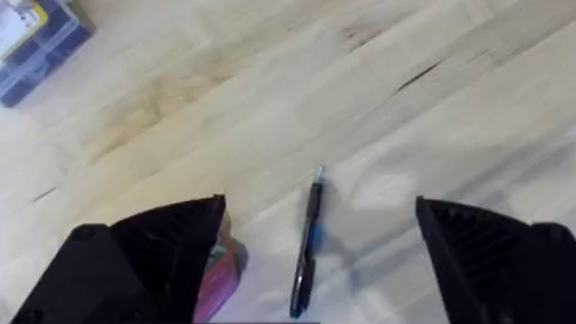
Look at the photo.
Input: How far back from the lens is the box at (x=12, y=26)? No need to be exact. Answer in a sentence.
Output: The distance from the camera to the box at (x=12, y=26) comes out to 18 in.
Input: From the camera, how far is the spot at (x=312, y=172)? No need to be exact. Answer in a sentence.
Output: The spot at (x=312, y=172) appears at a camera distance of 17 in.
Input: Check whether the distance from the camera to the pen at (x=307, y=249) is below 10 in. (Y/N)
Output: N
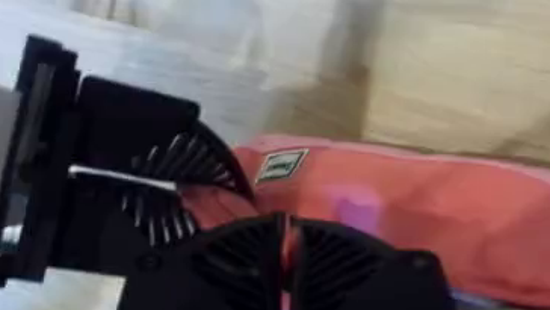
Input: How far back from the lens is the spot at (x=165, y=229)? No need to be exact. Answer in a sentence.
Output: The distance from the camera to the spot at (x=165, y=229) comes out to 10 in.
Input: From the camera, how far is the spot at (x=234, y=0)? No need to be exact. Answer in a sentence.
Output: The spot at (x=234, y=0) appears at a camera distance of 15 in.
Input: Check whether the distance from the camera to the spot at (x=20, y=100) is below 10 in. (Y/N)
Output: Y
